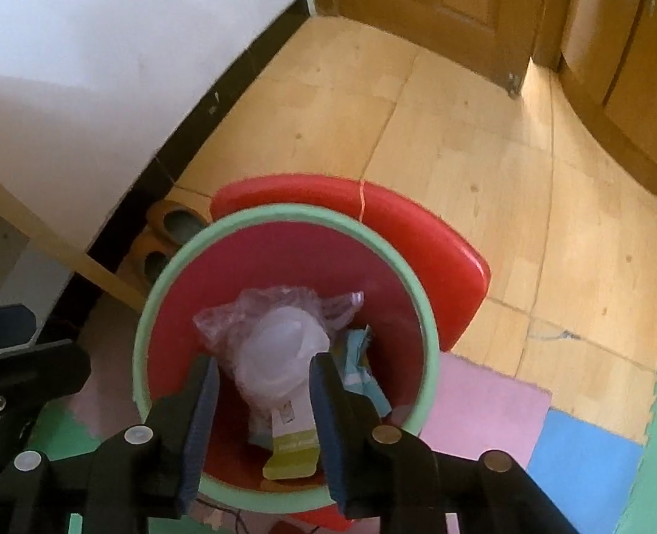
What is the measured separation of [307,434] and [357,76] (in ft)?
3.600

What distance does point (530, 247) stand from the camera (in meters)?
0.814

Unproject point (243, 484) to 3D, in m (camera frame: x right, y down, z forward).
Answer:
(-0.058, 0.165, 0.245)

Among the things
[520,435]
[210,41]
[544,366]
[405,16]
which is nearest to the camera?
[520,435]

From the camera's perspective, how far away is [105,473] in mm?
58

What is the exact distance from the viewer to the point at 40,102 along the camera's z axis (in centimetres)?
52.8

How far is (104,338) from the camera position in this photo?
799mm

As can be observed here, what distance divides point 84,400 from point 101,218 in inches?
18.17

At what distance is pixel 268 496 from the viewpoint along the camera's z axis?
0.216m

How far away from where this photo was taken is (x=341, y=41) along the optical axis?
1206 millimetres

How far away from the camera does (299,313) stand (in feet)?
1.360

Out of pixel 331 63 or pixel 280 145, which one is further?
pixel 331 63

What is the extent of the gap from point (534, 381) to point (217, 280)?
26.98 inches

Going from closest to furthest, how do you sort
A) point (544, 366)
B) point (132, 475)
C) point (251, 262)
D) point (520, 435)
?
point (132, 475) → point (251, 262) → point (520, 435) → point (544, 366)

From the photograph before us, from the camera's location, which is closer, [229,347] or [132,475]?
[132,475]

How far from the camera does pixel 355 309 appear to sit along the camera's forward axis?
39.0 cm

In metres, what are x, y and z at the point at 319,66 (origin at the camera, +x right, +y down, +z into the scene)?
(-0.009, -0.682, 1.149)

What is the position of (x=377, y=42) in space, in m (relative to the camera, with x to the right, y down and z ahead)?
(0.210, -0.811, 1.186)

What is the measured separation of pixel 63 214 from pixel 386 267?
2.447ft

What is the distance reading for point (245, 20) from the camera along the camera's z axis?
994 millimetres

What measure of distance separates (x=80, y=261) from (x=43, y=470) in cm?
40.2

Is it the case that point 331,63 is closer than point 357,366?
No

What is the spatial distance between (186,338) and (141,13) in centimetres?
79.4
